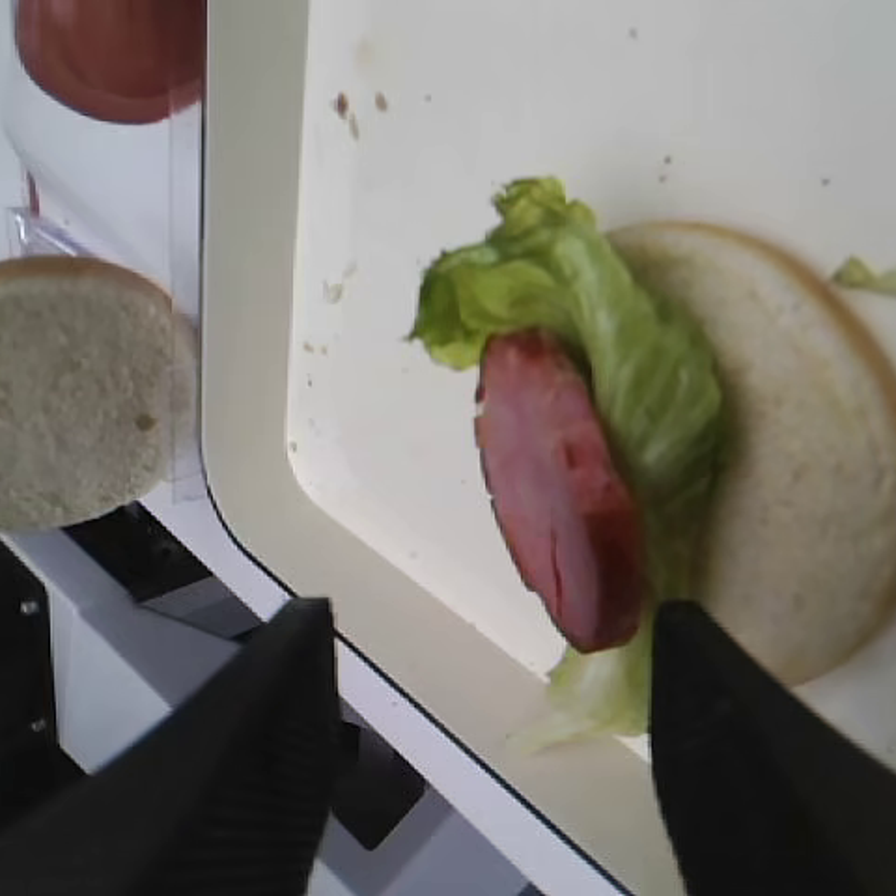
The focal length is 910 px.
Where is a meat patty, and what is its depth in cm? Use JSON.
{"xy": [568, 514], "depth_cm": 14.8}
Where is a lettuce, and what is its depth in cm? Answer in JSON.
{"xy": [547, 271], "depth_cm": 15.1}
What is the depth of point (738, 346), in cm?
15.5
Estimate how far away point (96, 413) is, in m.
0.285
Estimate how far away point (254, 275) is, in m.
0.257
